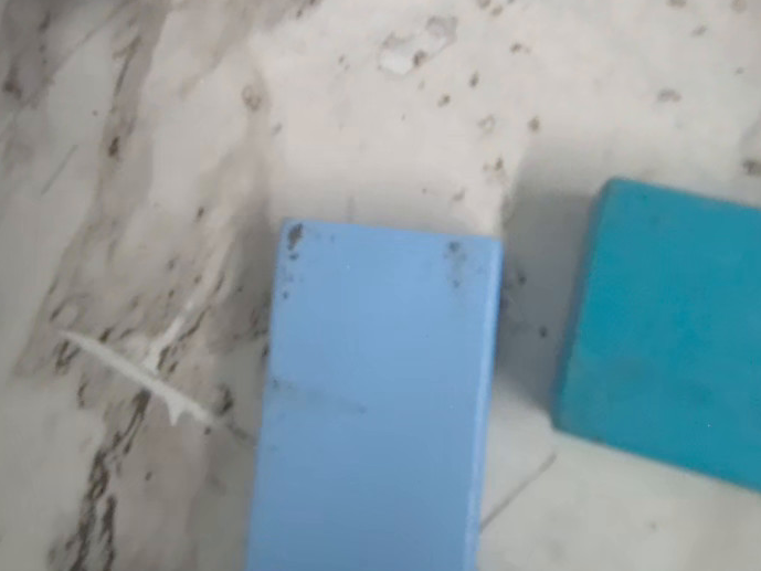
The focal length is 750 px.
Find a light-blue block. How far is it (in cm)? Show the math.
Pixel: (386, 300)
Edge pixels: (255, 492), (478, 514)
Size in the image = √((478 − 255)² + (514 − 492)²) = 224 px
True size ≈ 2.7 cm
Depth = focal length × true size / size in the image = 750 × 2.7 / 224 = 9.0 cm
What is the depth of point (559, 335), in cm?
10.2
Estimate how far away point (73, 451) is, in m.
0.12
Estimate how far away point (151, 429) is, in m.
0.11
